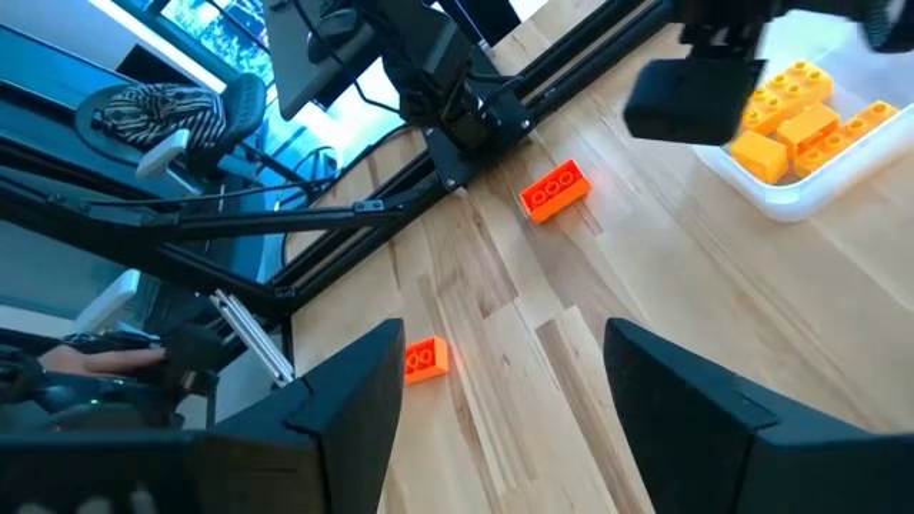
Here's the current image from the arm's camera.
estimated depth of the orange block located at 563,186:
45.5 centimeters.
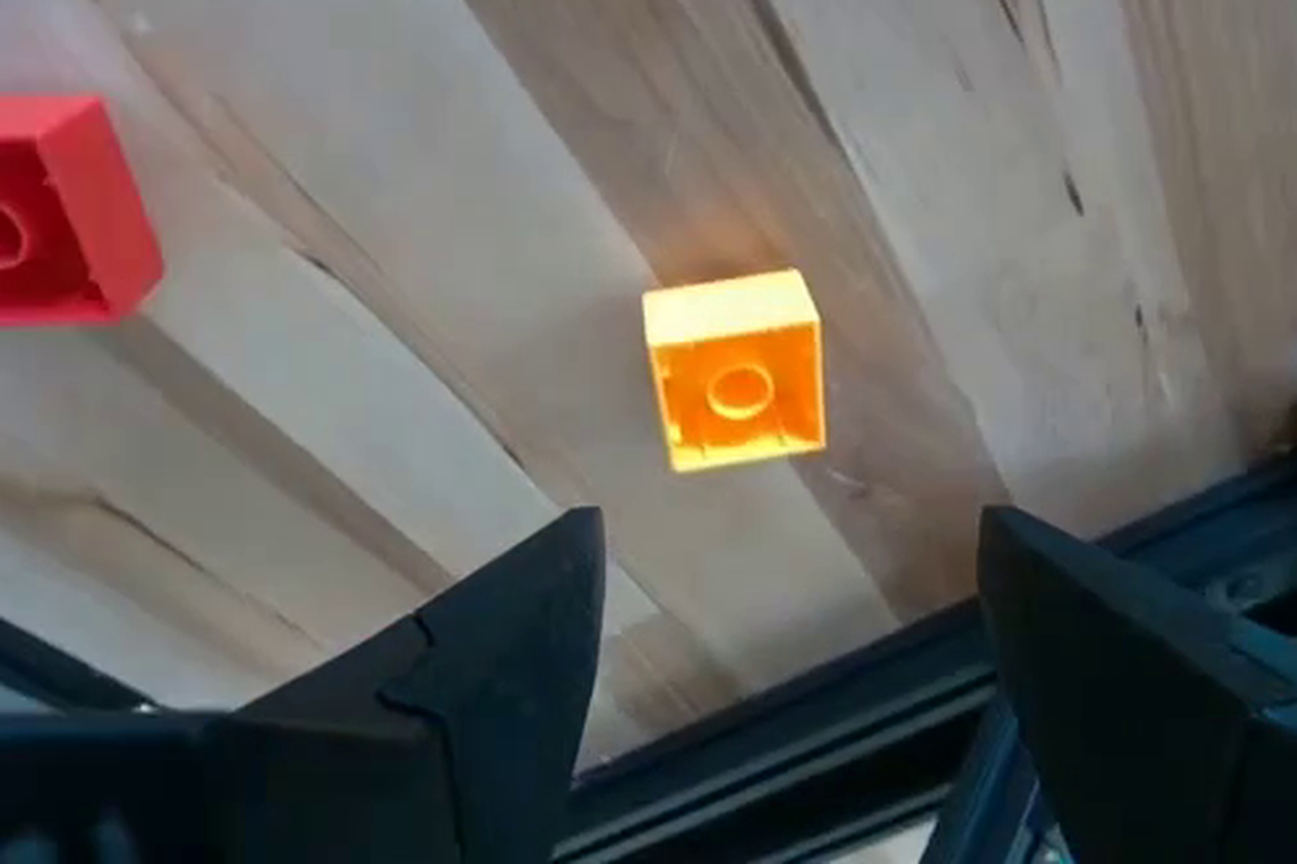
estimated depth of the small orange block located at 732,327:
15.5 centimeters.
